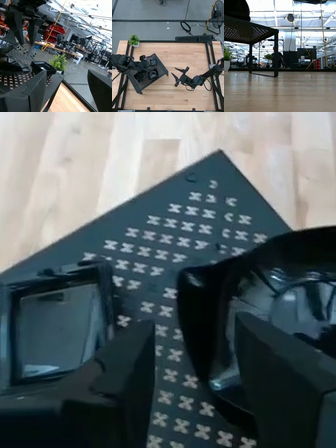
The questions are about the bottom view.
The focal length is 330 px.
From the hand's current position, the smaller square plate near (x=51, y=324) is to the left.
For the arm to point straight at the smaller square plate near (x=51, y=324), its up/down shift in the gripper's own frame is 3.4 cm down.
Only counting the approach direction, the smaller square plate near (x=51, y=324) is forward of the fingertip plane by 5.8 cm.
